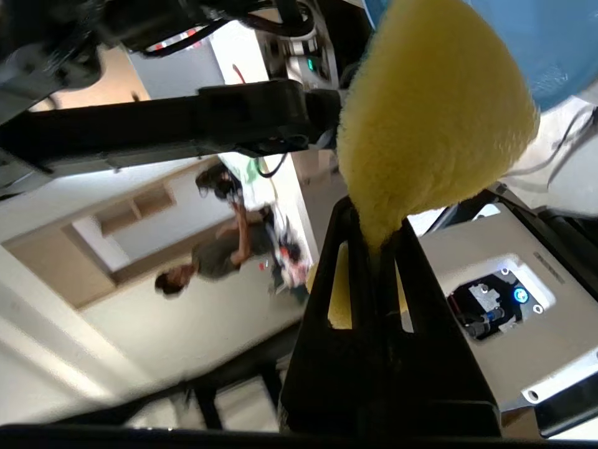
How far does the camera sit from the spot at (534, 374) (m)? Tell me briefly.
The camera is 0.289 m from the spot at (534, 374).
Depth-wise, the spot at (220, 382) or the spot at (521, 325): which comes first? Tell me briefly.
The spot at (220, 382) is closer.
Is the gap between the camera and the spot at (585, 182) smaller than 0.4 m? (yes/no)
No.
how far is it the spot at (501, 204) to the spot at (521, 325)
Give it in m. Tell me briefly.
I'd say 0.175 m.
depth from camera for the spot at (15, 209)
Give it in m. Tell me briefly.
That's 3.083 m.
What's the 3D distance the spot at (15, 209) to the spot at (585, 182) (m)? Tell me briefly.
I'd say 3.501 m.
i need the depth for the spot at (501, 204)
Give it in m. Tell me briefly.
Depth: 0.451 m.
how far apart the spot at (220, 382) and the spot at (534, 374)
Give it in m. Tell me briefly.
That's roughly 0.231 m.
